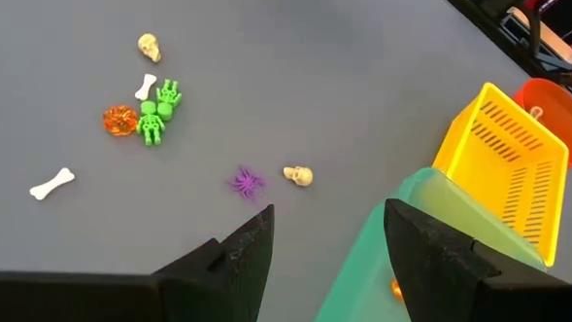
Say how far the purple spider at pixel x=246, y=184 is from the spot at pixel x=157, y=130. A rough figure will do. Around 78 millimetres.
Estimate how far the spot at pixel x=474, y=244 lies from the spot at pixel x=73, y=150 in the physical scene. A rough figure will do. Around 248 millimetres.
Next, the distance between the spot at pixel x=305, y=247 and the spot at pixel x=551, y=96. A rough figure will do. Around 380 millimetres.
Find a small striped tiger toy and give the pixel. Not visible.
Taking 300 millimetres as the threshold, is the green skeleton at pixel x=159, y=108 beyond it from the camera? No.
